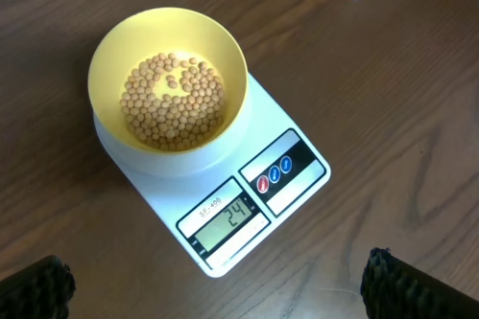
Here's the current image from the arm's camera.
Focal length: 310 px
> How far apart sideways are the gripper tips and the pale yellow bowl at (x=168, y=81), and in what direction?
left: 4.4 centimetres
> Which way is the white scale at (x=294, y=172) from the fingertips, left or right, and how far?
right: 7.1 centimetres
> How far is the pale yellow bowl at (x=168, y=81) beyond where the jaws currently end, along the gripper axis?
approximately 20.6 centimetres
> Looking at this wrist-camera photo, should the end effector go up or down to be pointed right at the pale yellow bowl at (x=168, y=81)?
up
> How far in front of the tool tip does the white scale at (x=294, y=172) sit along the gripper's pointing direction, ignoring sideways offset?
approximately 18.6 centimetres
